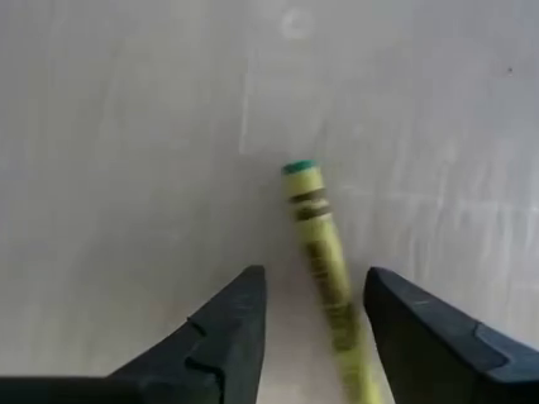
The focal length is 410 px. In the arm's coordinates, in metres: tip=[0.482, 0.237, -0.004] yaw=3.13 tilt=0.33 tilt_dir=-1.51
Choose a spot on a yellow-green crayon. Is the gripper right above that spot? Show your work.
Yellow-green crayon: pixel (323, 269)
Where the gripper would land: (328, 293)
Offset right in the image: about -0.002 m
Offset up in the image: about 0.009 m
Image right, in the arm's axes = (cos(yaw), sin(yaw)) = (cos(3.13), sin(3.13)) = (-1.000, 0.012)
Image up, in the arm's axes = (-sin(yaw), cos(yaw)) = (-0.012, -1.000)
Move = offset right * image right + offset up * image up = -0.002 * (-1.000, 0.012) + 0.009 * (-0.012, -1.000) = (0.002, -0.009) m
New position = tip + move = (0.482, 0.237) + (0.002, -0.009) = (0.484, 0.228) m
Distance to move = sqrt(0.002^2 + (-0.009)^2) = 0.009 m
Lined up (within 0.02 m)? 0.009 < 0.02, so yes
